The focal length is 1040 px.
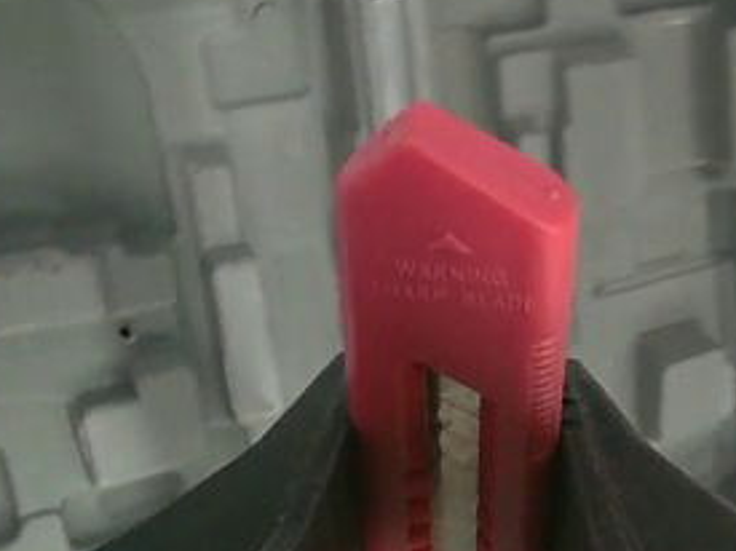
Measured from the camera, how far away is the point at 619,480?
97 mm

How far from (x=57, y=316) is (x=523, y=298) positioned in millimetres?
160

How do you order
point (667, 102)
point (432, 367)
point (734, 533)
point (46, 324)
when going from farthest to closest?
1. point (667, 102)
2. point (46, 324)
3. point (432, 367)
4. point (734, 533)

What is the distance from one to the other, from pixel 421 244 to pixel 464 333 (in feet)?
0.035

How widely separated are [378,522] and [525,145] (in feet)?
0.550

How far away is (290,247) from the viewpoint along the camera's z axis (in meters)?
0.262

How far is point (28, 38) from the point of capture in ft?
0.763

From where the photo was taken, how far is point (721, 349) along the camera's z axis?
31.1cm

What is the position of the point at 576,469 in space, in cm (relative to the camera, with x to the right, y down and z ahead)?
(2.1, 1.9, 10.1)

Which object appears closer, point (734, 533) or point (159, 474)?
point (734, 533)

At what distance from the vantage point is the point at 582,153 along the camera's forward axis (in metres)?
0.281

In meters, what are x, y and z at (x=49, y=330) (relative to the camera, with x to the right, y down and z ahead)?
(-0.071, 0.012, 0.242)

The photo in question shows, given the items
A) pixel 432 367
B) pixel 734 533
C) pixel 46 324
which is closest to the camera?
pixel 734 533

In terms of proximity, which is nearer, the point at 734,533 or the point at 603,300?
the point at 734,533

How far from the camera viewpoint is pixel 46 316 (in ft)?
0.766

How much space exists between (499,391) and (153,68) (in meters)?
0.162

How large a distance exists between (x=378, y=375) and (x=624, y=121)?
0.198m

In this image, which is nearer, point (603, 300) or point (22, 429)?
point (22, 429)

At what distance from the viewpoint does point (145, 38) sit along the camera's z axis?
9.49 inches

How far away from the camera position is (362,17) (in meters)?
0.242

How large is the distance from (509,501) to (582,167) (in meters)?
0.182

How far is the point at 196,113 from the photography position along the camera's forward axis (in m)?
0.249

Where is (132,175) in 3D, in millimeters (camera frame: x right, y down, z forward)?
(-53, -23, 245)
